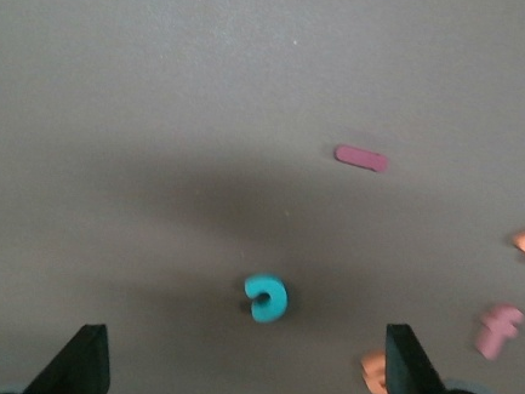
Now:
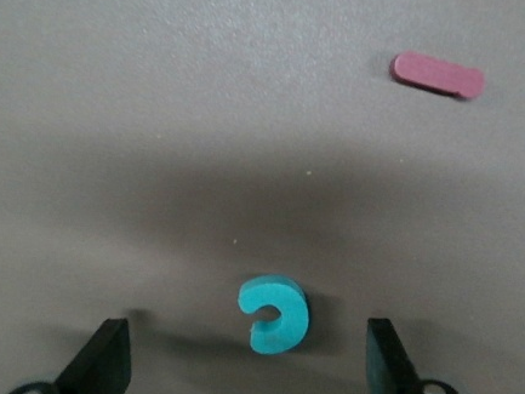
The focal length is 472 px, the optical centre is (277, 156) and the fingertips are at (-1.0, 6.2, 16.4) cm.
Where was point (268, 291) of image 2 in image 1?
[263, 284]
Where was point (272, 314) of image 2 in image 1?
[265, 297]
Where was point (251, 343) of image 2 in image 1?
[252, 315]
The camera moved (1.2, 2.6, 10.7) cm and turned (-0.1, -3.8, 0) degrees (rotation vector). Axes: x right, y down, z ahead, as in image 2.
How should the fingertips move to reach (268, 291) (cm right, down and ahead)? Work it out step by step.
Match in image 1: (263, 284)
Lens distortion: small
Corrected for the turn = (263, 284) rotated by (0.1, 3.8, 0) degrees = (294, 283)
Disparity in x = 294 - 268 = 26 px
Pixels from centre = 294 - 277 = 17 px
Depth = (focal length * move right - pixels from centre * move ahead) / disparity = (472 * 1.2 - 17 * 10.7) / 26 = (566.4 - 181.9) / 26 = 384.5 / 26 = 14.8 cm
Right of the camera = (x - centre x) * depth / focal length = (268 - 277) * 14.8 / 472 = -0.3 cm
Down from the camera = (y - centre y) * depth / focal length = (291 - 156) * 14.8 / 472 = 4.2 cm
From the fingertips = (right, down, depth) - fingertips = (-0.3, 4.2, 14.8) - (-1.0, 6.2, 16.4) = (0.7, -2.0, -1.6) cm
Would closing now pinch that exact spot? no
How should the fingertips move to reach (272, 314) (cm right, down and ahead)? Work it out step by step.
Match in image 1: (265, 297)
Lens distortion: small
Corrected for the turn = (265, 297) rotated by (0.1, 3.8, 0) degrees = (296, 296)
Disparity in x = 296 - 272 = 24 px
Pixels from centre = 296 - 277 = 19 px
Depth = (focal length * move right - pixels from centre * move ahead) / disparity = (472 * 1.2 - 19 * 10.7) / 24 = (566.4 - 203.3) / 24 = 363.1 / 24 = 15.1 cm
Right of the camera = (x - centre x) * depth / focal length = (272 - 277) * 15.1 / 472 = -0.2 cm
Down from the camera = (y - centre y) * depth / focal length = (314 - 156) * 15.1 / 472 = 5.1 cm
From the fingertips = (right, down, depth) - fingertips = (-0.2, 5.1, 15.1) - (-1.0, 6.2, 16.4) = (0.8, -1.1, -1.3) cm
Would closing now pinch that exact spot? maybe
